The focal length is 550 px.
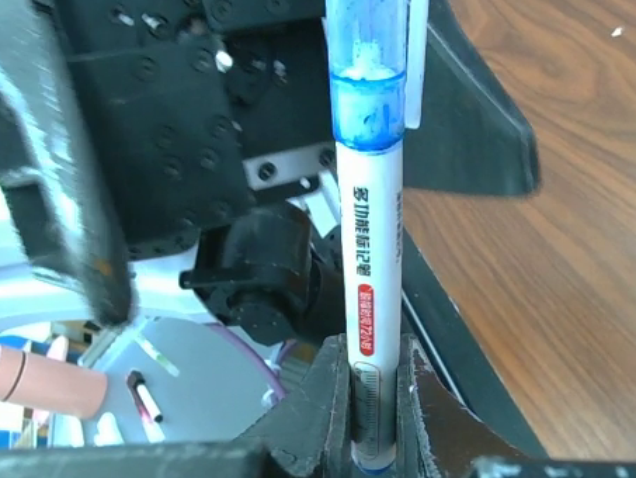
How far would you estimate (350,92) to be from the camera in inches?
3.35

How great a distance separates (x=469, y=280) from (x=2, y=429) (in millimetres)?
2337

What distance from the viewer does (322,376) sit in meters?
0.113

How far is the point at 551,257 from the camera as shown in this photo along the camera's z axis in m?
0.350

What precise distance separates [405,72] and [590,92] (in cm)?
35.9

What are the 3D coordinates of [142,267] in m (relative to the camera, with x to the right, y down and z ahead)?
(-0.113, 0.019, 0.371)

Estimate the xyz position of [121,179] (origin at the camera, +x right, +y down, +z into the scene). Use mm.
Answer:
(-51, -15, 152)

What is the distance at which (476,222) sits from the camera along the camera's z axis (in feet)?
1.350

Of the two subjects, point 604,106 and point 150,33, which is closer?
point 150,33

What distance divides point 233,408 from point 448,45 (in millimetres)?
471

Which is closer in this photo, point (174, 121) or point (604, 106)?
point (174, 121)

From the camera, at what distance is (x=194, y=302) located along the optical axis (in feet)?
1.214

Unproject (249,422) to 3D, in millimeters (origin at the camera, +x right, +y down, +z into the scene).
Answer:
(-62, 166, 498)

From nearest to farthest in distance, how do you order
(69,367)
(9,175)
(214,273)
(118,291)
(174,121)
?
1. (118,291)
2. (9,175)
3. (174,121)
4. (214,273)
5. (69,367)

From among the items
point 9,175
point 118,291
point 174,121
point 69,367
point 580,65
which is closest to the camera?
point 118,291

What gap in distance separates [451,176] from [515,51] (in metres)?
0.394

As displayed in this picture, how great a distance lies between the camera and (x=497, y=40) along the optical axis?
0.485 metres

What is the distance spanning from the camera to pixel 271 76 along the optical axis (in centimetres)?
16.8

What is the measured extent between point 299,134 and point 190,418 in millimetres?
468

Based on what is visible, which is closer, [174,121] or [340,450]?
[340,450]

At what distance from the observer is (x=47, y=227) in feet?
0.426

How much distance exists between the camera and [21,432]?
2.133 meters

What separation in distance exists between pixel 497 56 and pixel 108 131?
1.340ft
